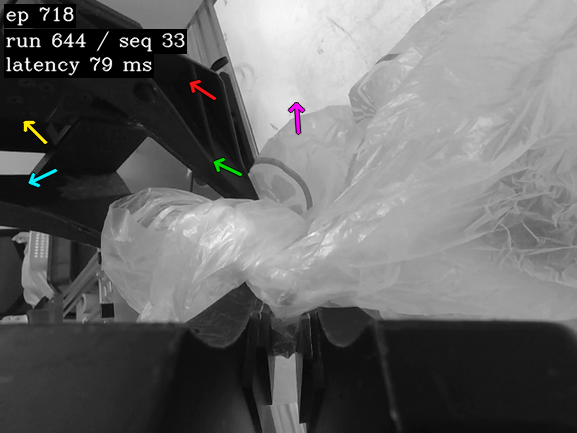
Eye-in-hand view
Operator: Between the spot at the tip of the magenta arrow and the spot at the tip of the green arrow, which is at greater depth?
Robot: The spot at the tip of the magenta arrow.
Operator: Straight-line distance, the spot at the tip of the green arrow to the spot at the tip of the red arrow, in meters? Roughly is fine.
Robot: 0.04 m.
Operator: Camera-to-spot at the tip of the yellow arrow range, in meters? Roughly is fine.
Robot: 0.17 m.
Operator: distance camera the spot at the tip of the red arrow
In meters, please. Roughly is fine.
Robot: 0.18 m.
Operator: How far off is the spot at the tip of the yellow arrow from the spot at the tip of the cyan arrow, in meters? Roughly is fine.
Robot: 0.03 m.
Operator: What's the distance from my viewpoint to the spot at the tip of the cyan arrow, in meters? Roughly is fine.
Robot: 0.17 m.
